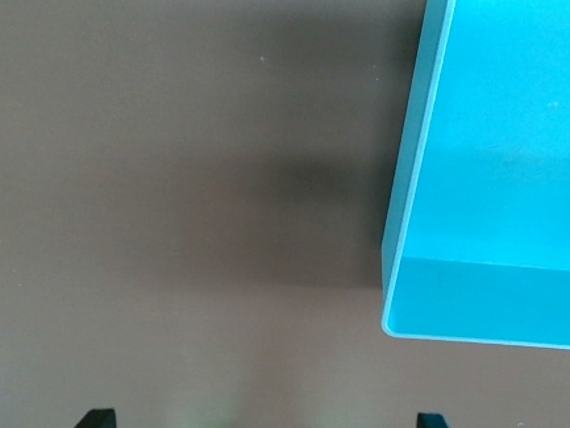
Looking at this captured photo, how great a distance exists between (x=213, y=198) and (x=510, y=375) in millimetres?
369

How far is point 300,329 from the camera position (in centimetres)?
51.6

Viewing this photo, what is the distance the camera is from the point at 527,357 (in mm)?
517

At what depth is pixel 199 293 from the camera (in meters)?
0.500

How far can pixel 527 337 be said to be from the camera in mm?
383

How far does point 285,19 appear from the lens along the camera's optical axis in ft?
1.231

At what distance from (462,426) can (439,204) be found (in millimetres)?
298

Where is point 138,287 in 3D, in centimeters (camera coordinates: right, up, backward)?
(-14.3, -7.3, -50.1)

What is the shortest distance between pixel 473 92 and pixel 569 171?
0.111m

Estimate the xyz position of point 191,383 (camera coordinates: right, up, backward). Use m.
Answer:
(-0.104, -0.190, -0.562)

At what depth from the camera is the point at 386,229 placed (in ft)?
1.416

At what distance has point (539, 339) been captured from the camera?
0.382 m

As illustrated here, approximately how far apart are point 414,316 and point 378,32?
0.714 feet

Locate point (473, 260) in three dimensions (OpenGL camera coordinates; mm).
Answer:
(174, -43, -461)

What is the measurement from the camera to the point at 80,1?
0.379 metres

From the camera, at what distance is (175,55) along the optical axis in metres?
0.393

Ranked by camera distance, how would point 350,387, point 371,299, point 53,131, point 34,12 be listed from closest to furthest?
point 34,12
point 53,131
point 371,299
point 350,387

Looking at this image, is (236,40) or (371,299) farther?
(371,299)

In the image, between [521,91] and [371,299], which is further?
[371,299]

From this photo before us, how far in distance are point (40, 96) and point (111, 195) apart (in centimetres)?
9.6

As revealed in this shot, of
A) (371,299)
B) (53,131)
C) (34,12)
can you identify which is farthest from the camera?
(371,299)

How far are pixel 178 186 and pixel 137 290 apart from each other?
12.6cm

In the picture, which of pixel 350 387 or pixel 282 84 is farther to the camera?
pixel 350 387
